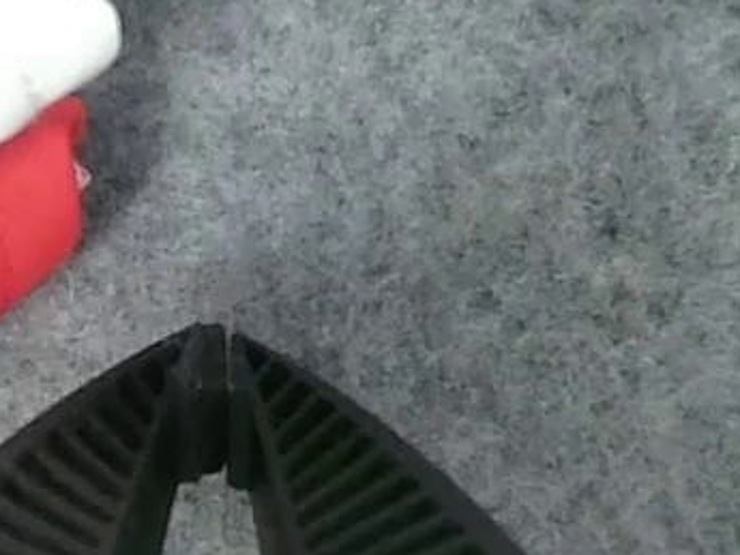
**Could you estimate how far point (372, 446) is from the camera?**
about 10.4cm

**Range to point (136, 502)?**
about 9.4cm

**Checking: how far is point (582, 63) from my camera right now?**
about 14.3cm

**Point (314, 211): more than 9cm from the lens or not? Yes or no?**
yes

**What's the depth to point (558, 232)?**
about 14.2cm

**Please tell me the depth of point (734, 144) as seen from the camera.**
about 14.4cm

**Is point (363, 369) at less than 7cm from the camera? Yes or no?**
no

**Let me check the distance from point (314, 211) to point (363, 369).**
about 2.4cm

